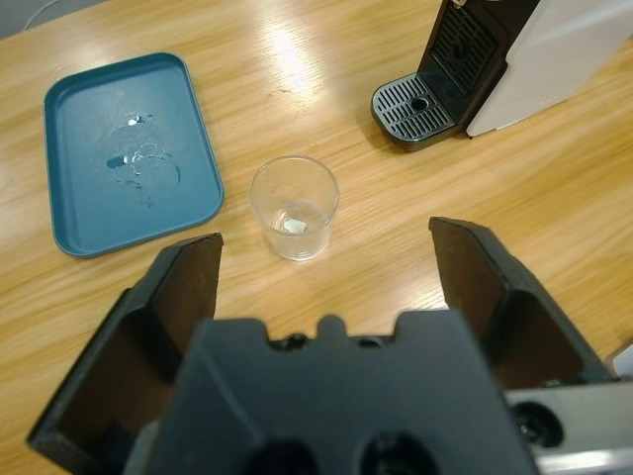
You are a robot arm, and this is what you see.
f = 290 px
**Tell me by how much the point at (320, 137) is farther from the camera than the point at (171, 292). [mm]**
261 millimetres

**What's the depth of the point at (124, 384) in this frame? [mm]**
69 millimetres

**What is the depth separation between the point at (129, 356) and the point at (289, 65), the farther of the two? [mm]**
303 millimetres

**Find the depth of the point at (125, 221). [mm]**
305 millimetres

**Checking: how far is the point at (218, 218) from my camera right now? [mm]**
312 millimetres

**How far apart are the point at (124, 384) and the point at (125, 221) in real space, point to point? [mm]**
293 millimetres

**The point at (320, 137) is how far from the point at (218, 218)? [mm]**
152 millimetres

